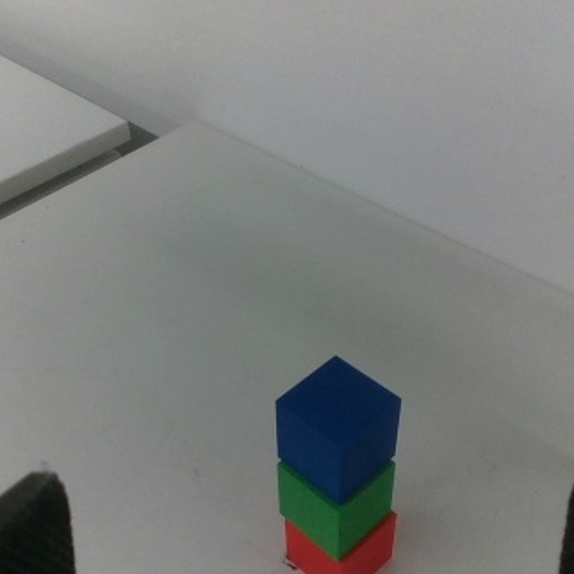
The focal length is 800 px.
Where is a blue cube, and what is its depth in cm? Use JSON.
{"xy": [336, 412], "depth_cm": 42.1}
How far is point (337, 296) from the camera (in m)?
0.723
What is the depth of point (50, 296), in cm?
73.0
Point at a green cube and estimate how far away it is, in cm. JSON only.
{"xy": [336, 524], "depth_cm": 44.8}
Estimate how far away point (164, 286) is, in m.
0.737
